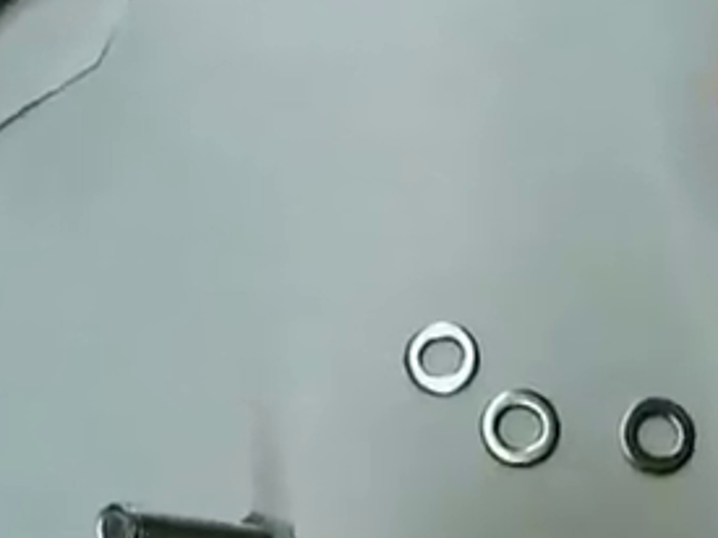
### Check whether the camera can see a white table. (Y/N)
Y

